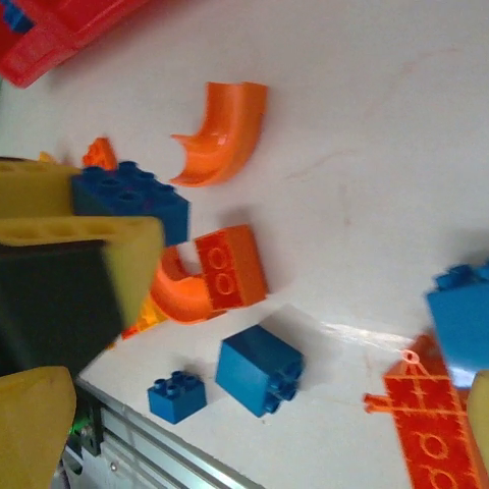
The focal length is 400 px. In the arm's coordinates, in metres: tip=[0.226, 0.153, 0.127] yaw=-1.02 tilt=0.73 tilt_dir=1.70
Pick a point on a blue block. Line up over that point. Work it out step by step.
Blue block: pixel (486, 310)
Where the gripper would land: (432, 281)
Offset right in the image ≈ 0.028 m
Offset up in the image ≈ 0.002 m
Image right, in the arm's axes = (cos(yaw), sin(yaw)) = (cos(-1.02), sin(-1.02)) = (0.523, -0.852)
Image up, in the arm's axes = (-sin(yaw), cos(yaw)) = (0.852, 0.523)
Move = offset right × image right + offset up × image up = 0.028 × (0.523, -0.852) + 0.002 × (0.852, 0.523) = (0.016, -0.023) m
New position = tip + move = (0.226, 0.153) + (0.016, -0.023) = (0.242, 0.130) m
Distance to move = √(0.016² + (-0.023)²) = 0.028 m
Lined up before moving (within 0.02 m)? 0.028 ≥ 0.02, so no
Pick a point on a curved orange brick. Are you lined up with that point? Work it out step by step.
Curved orange brick: pixel (219, 150)
Where the gripper would land: (432, 281)
Offset right in the image ≈ -0.127 m
Offset up in the image ≈ 0.061 m
Image right, in the arm's axes = (cos(yaw), sin(yaw)) = (cos(-1.02), sin(-1.02)) = (0.523, -0.852)
Image up, in the arm's axes = (-sin(yaw), cos(yaw)) = (0.852, 0.523)
Move = offset right × image right + offset up × image up = -0.127 × (0.523, -0.852) + 0.061 × (0.852, 0.523) = (-0.014, 0.140) m
New position = tip + move = (0.226, 0.153) + (-0.014, 0.140) = (0.212, 0.293) m
Distance to move = √((-0.014)² + 0.140²) = 0.141 m
Lined up (within 0.02 m)? 0.141 ≥ 0.02, so no
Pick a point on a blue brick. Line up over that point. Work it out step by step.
Blue brick: pixel (126, 191)
Where the gripper would land: (432, 281)
Offset right in the image ≈ -0.095 m
Offset up in the image ≈ 0.042 m
Image right, in the arm's axes = (cos(yaw), sin(yaw)) = (cos(-1.02), sin(-1.02)) = (0.523, -0.852)
Image up, in the arm's axes = (-sin(yaw), cos(yaw)) = (0.852, 0.523)
Move = offset right × image right + offset up × image up = -0.095 × (0.523, -0.852) + 0.042 × (0.852, 0.523) = (-0.014, 0.103) m
New position = tip + move = (0.226, 0.153) + (-0.014, 0.103) = (0.212, 0.256) m
Distance to move = √((-0.014)² + 0.103²) = 0.104 m
Lined up before moving (within 0.02 m)? 0.104 ≥ 0.02, so no
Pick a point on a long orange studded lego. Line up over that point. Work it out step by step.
Long orange studded lego: pixel (427, 408)
Where the gripper would land: (432, 281)
Offset right in the image ≈ 0.008 m
Offset up in the image ≈ -0.050 m
Image right, in the arm's axes = (cos(yaw), sin(yaw)) = (cos(-1.02), sin(-1.02)) = (0.523, -0.852)
Image up, in the arm's axes = (-sin(yaw), cos(yaw)) = (0.852, 0.523)
Move = offset right × image right + offset up × image up = 0.008 × (0.523, -0.852) + (-0.050) × (0.852, 0.523) = (-0.038, -0.033) m
New position = tip + move = (0.226, 0.153) + (-0.038, -0.033) = (0.188, 0.120) m
Distance to move = √((-0.038)² + (-0.033)²) = 0.050 m
Lined up before moving (within 0.02 m)? 0.050 ≥ 0.02, so no
